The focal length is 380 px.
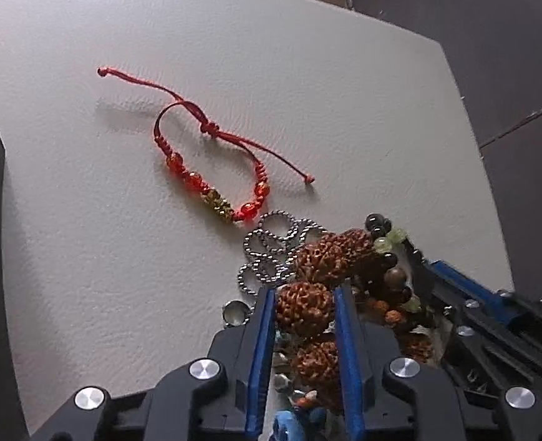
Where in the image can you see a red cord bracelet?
[212, 170]

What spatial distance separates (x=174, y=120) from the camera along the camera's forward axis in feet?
0.574

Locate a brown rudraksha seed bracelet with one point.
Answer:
(302, 310)

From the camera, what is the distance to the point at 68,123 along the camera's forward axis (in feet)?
0.497

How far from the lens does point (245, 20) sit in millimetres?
210

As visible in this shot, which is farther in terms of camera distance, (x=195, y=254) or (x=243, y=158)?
(x=243, y=158)

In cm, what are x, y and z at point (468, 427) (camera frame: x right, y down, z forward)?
(3.9, 4.3, 6.3)

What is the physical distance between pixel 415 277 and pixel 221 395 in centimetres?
14.7

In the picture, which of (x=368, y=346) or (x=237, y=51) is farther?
(x=237, y=51)

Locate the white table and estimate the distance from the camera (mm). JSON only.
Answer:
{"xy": [118, 270], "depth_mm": 146}

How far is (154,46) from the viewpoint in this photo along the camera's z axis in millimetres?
180

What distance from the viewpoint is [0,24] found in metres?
0.144

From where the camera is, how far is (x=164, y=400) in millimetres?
71

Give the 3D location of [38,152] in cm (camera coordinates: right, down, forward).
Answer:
(-10.2, -2.7, 14.2)

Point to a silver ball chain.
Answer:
(268, 251)

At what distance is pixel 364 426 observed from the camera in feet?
0.215

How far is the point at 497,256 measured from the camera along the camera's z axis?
24.0 cm

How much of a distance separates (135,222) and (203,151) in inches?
1.85

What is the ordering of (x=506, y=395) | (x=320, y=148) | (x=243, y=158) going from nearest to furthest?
1. (x=506, y=395)
2. (x=243, y=158)
3. (x=320, y=148)

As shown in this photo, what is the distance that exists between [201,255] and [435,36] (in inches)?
30.85
